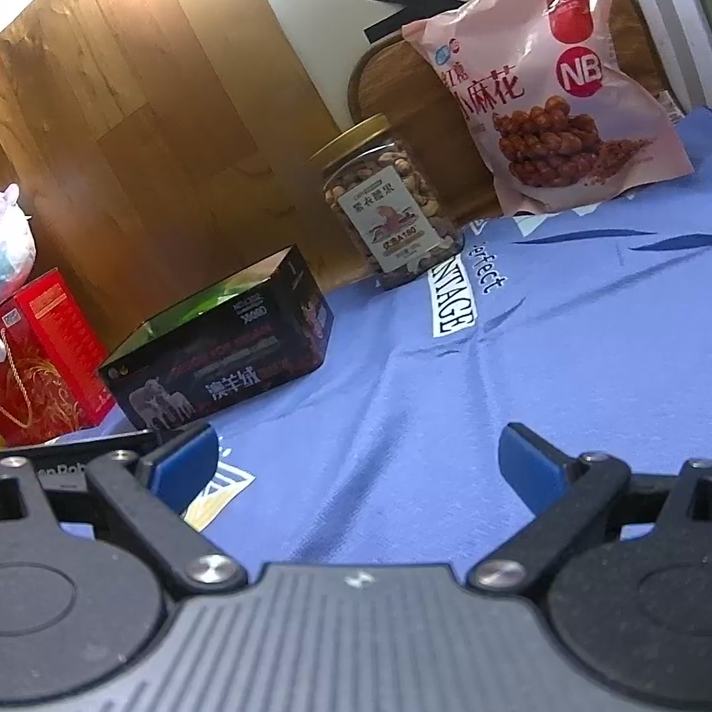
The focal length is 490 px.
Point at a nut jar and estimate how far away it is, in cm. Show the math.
Location: (374, 184)
Endpoints: (345, 227), (426, 177)
Apparent size = √((426 - 345)² + (227 - 177)²) = 95 px
Real size ≈ 9.0 cm
Distance from the camera = focal length × real size / apparent size = 490 × 9.0 / 95 = 46.4 cm
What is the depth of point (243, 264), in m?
0.58
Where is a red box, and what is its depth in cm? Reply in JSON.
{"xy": [47, 391], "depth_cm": 52.1}
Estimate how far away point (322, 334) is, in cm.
42.4
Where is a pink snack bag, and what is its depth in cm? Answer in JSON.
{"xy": [563, 131], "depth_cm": 35.7}
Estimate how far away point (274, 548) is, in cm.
22.6
